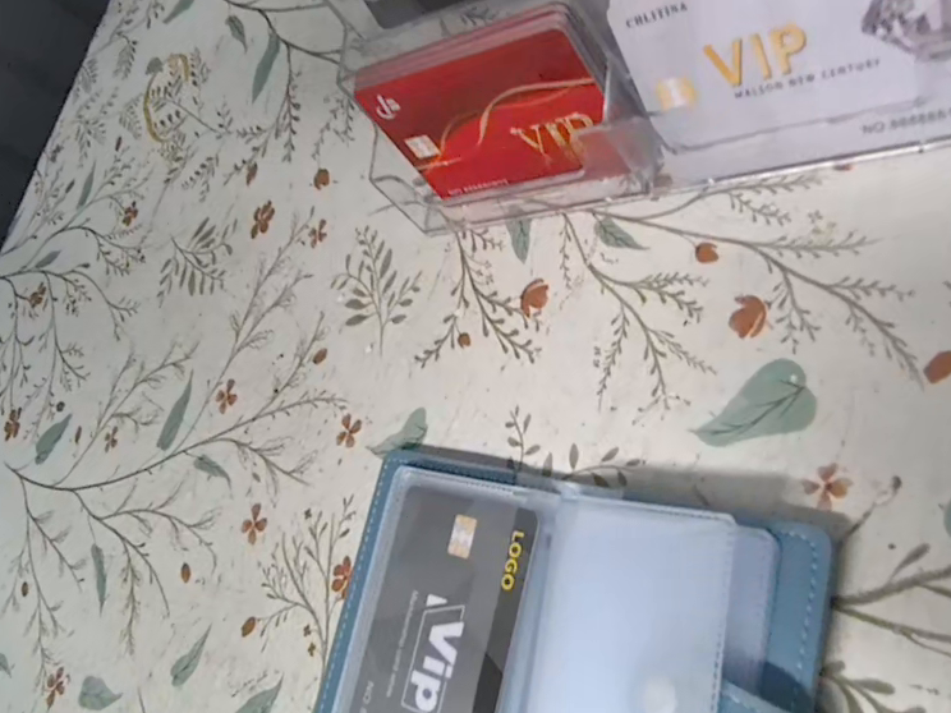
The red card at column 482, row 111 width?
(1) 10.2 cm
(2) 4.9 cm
2

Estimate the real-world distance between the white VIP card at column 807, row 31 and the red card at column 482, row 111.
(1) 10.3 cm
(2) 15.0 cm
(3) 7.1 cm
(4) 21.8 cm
1

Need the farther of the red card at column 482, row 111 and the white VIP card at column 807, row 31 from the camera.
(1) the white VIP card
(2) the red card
2

